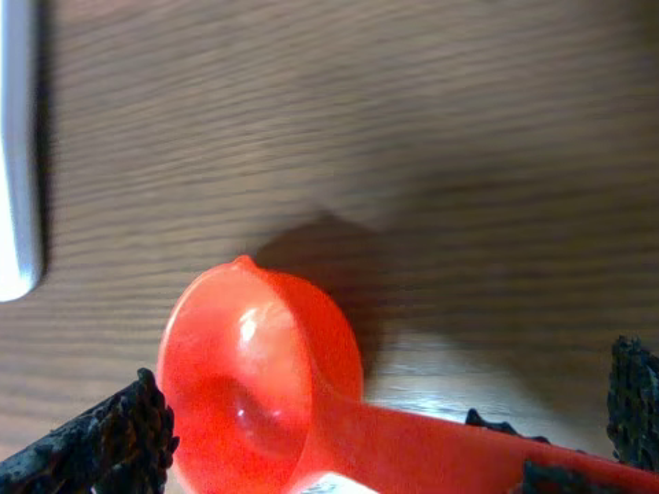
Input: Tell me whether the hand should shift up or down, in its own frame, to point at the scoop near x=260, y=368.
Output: Down
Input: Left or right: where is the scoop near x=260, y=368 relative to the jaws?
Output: Left
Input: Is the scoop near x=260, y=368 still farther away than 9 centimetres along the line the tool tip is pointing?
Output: Nope
